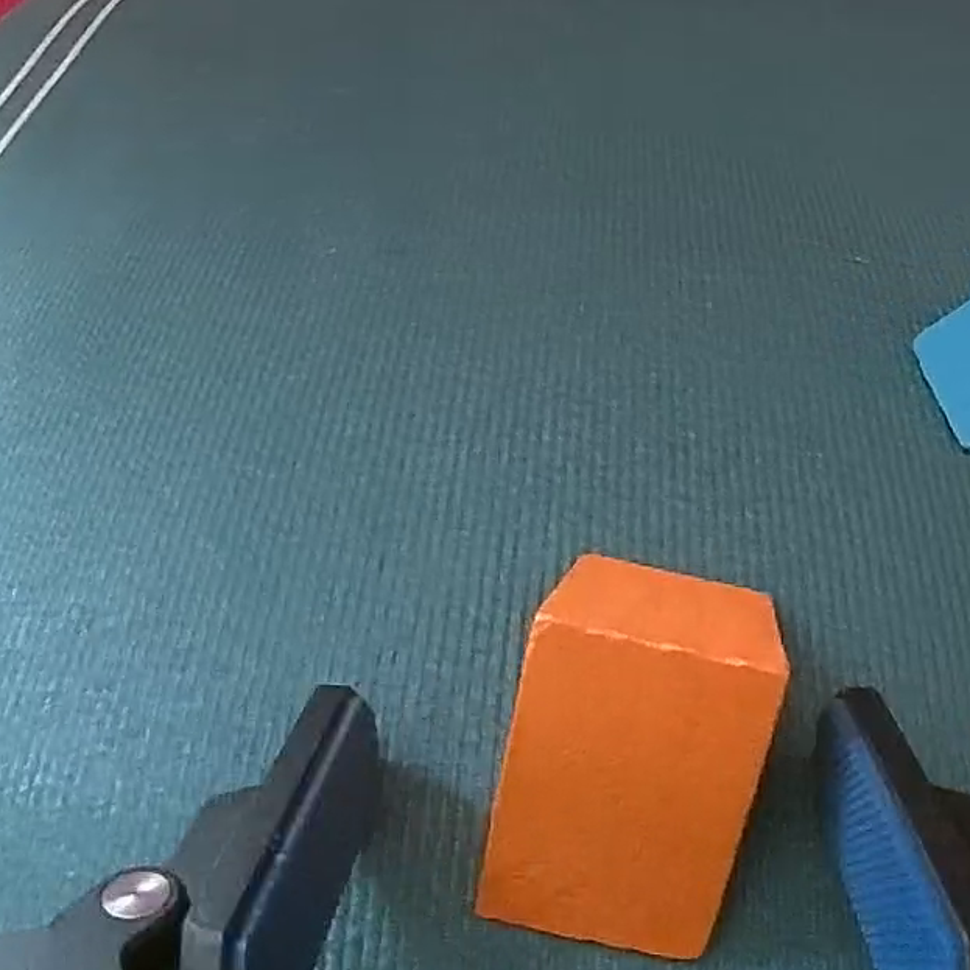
check: width of the orange block @ (654, 679) < 0.05 metres? Answer: yes
please estimate depth for the orange block @ (654, 679)
Give it in m. Number only. Answer: 0.104
